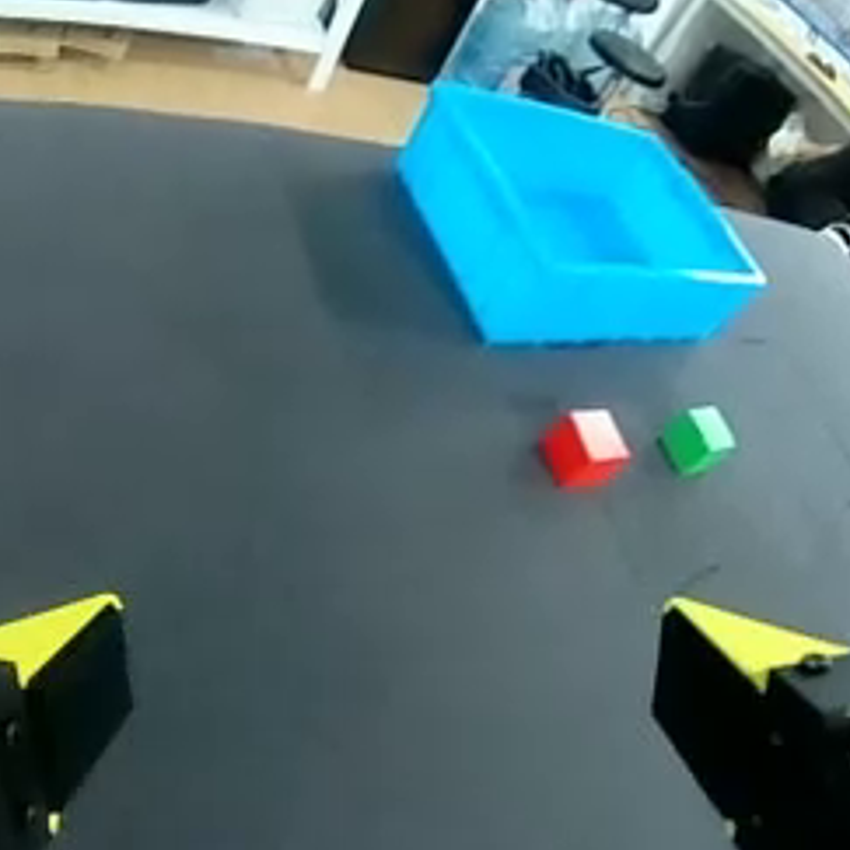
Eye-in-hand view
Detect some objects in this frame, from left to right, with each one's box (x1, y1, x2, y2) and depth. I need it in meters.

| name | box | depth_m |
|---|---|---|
| blue plastic bin | [399, 84, 766, 346] | 0.529 |
| red cube | [542, 409, 630, 490] | 0.358 |
| green cube | [661, 406, 735, 476] | 0.409 |

